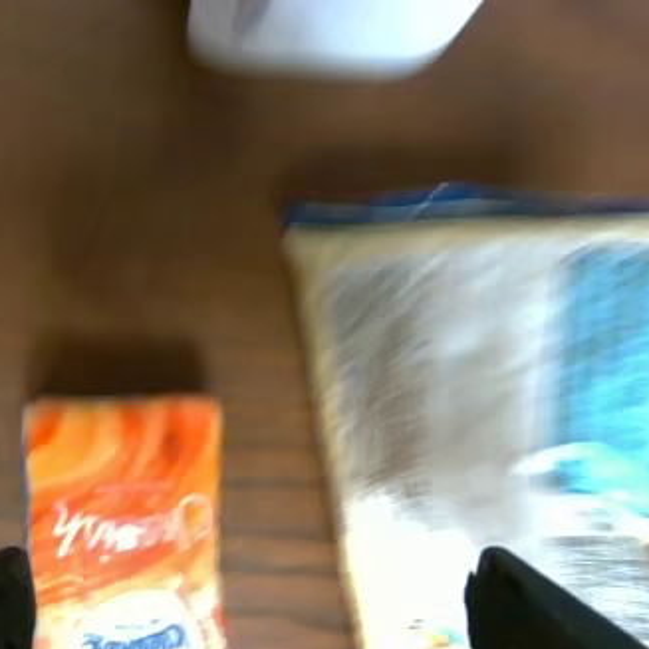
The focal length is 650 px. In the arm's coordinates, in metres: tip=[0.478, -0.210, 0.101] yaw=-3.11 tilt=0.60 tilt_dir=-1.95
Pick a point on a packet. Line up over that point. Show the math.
Packet: at (120, 453)
Spot straight below the gripper: (168, 514)
Error right in the image ≈ -0.013 m
Error up in the image ≈ 0.015 m
Image right, in the arm's axes = (cos(yaw), sin(yaw)) = (cos(-3.11), sin(-3.11)) = (-1.000, -0.032)
Image up, in the arm's axes = (-sin(yaw), cos(yaw)) = (0.032, -1.000)
Move = error right × image right + error up × image up = -0.013 × (-1.000, -0.032) + 0.015 × (0.032, -1.000) = (0.013, -0.015) m
New position = tip + move = (0.478, -0.210) + (0.013, -0.015) = (0.491, -0.225) m
Distance to move = √(0.013² + (-0.015)²) = 0.01985 m
Lined up to begin with (within 0.02 m)? 0.01985 < 0.02, so yes
